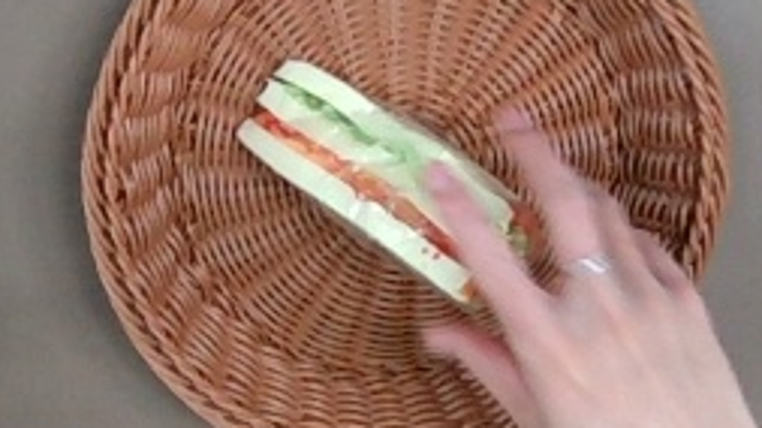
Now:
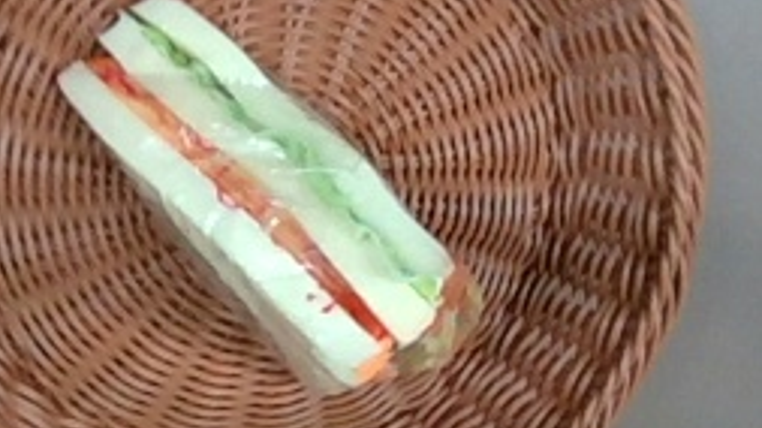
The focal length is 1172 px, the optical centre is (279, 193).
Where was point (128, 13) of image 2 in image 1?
[272, 78]
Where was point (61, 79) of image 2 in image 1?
[239, 134]
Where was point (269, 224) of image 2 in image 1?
[390, 207]
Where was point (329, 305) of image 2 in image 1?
[437, 254]
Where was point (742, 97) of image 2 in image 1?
[757, 13]
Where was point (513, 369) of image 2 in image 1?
hidden
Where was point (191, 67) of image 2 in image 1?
[321, 108]
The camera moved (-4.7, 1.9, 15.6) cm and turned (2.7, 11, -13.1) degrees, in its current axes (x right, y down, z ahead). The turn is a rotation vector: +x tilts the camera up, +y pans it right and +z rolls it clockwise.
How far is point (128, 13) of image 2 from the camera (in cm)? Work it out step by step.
In image 1: (272, 78)
Lens distortion: small
Corrected for the turn = (272, 78) rotated by (-2.7, -11, 13.1) degrees = (67, 107)
Disparity in y = 107 - 13 = 94 px
Pixels from centre = 107 - 193 = -86 px
Depth = (focal length * move down - pixels from centre * move ahead) / disparity = (1172 * 1.9 - (-86) * 15.6) / 94 = (2226.8 - (-1341.6)) / 94 = 3568.4 / 94 = 38.0 cm
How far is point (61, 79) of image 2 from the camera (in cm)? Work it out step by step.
In image 1: (239, 134)
Lens distortion: small
Corrected for the turn = (239, 134) rotated by (-2.7, -11, 13.1) degrees = (20, 154)
Disparity in y = 154 - 79 = 75 px
Pixels from centre = 154 - 193 = -39 px
Depth = (focal length * move down - pixels from centre * move ahead) / disparity = (1172 * 1.9 - (-39) * 15.6) / 75 = (2226.8 - (-608.4)) / 75 = 2835.2 / 75 = 37.8 cm
